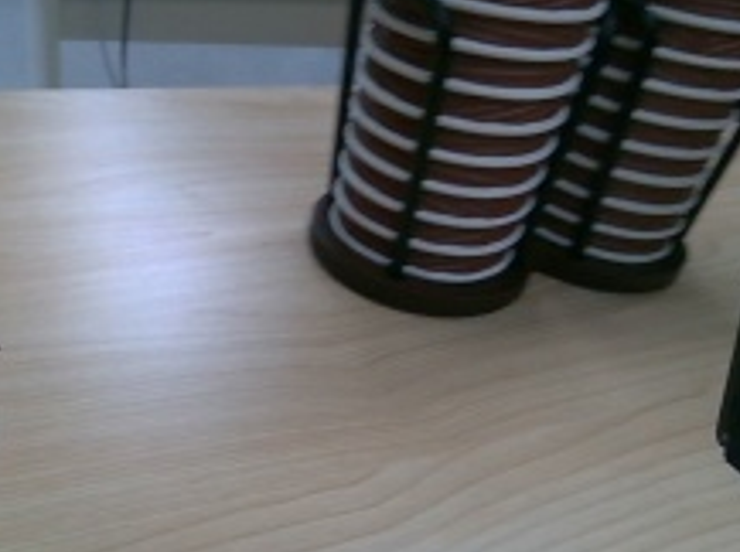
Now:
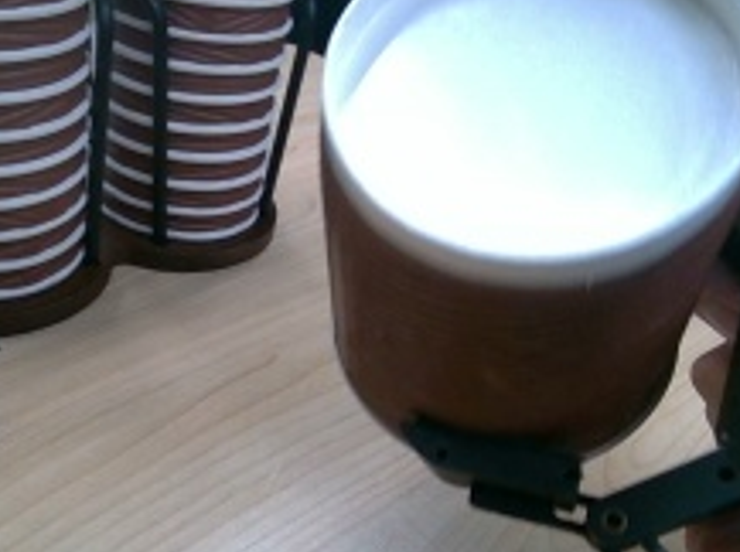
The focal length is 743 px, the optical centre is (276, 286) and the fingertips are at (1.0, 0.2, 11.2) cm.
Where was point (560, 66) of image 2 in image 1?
out of view
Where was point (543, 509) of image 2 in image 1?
out of view
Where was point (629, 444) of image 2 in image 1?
out of view
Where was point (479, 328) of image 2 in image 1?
out of view
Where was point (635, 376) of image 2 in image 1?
out of view
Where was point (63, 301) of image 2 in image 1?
[494, 295]
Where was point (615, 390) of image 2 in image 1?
out of view
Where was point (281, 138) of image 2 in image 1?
[717, 172]
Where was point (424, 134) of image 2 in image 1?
out of view
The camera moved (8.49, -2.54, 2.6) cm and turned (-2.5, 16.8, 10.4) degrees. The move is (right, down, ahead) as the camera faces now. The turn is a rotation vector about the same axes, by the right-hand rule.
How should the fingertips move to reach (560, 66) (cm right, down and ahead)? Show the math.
In image 1: out of view, so can't triangulate
Depth ≈ 11.7 cm
Right of the camera = (x − centre x) × depth ÷ focal length = (560 − 276) × 11.7 ÷ 743 = 4.5 cm
Down from the camera = (y − centre y) × depth ÷ focal length = (66 − 286) × 11.7 ÷ 743 = -3.5 cm
Offset = (right, down, depth) − fingertips = (4.5, -3.5, 11.7) − (1.0, 0.2, 11.2) = (3.5, -3.7, 0.5) cm
If I closed now, would that point be between the fingertips? no
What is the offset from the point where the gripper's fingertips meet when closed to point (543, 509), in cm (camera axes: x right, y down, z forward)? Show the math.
In image 1: out of view, so can't triangulate
Depth ≈ 16.2 cm
Right of the camera = (x − centre x) × depth ÷ focal length = (543 − 276) × 16.2 ÷ 743 = 5.8 cm
Down from the camera = (y − centre y) × depth ÷ focal length = (509 − 286) × 16.2 ÷ 743 = 4.9 cm
Offset = (right, down, depth) − fingertips = (5.8, 4.9, 16.2) − (1.0, 0.2, 11.2) = (4.8, 4.7, 5.0) cm
If I closed now, would that point be between the fingertips? no
